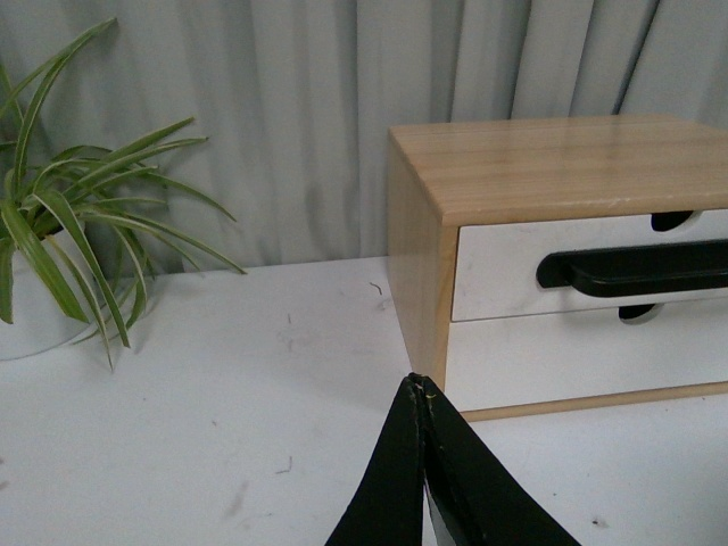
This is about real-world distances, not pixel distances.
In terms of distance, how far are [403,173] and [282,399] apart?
0.793ft

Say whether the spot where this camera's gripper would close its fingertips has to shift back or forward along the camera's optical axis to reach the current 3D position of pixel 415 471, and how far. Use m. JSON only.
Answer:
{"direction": "back", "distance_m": 0.031}

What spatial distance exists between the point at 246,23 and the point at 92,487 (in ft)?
1.541

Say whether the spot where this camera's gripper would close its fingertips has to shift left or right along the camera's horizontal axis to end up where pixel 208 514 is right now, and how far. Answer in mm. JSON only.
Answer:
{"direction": "left", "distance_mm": 123}

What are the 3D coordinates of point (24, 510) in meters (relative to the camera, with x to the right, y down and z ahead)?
(-0.253, 0.172, 0.335)

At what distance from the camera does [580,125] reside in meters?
0.498

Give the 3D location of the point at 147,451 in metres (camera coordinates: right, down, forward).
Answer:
(-0.183, 0.145, 0.380)

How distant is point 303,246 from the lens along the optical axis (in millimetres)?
635

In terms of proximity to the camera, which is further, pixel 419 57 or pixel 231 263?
pixel 231 263

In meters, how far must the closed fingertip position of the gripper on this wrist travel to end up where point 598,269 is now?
0.257

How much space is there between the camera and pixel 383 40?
1.621 feet

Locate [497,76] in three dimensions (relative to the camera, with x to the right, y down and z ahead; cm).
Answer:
(16.0, -24.2, 53.9)

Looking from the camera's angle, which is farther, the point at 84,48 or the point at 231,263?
the point at 231,263

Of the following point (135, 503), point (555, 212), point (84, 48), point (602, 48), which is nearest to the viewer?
point (555, 212)

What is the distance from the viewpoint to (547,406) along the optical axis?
40.3 cm

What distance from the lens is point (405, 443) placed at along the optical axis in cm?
7.7

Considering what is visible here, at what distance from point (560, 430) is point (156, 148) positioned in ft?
1.706

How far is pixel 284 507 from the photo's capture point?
0.336 m

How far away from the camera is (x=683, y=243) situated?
325mm

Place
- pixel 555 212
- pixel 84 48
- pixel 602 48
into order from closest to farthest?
1. pixel 555 212
2. pixel 84 48
3. pixel 602 48

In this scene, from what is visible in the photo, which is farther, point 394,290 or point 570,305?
point 394,290

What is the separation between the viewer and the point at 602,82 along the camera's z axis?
21.60 inches

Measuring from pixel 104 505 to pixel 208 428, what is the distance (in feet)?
0.307

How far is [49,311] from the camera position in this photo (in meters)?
0.472

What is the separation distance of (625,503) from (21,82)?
27.08 inches

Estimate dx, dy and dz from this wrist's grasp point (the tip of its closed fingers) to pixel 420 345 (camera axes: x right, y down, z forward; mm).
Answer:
(41, 37, 300)

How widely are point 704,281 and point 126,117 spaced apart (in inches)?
22.88
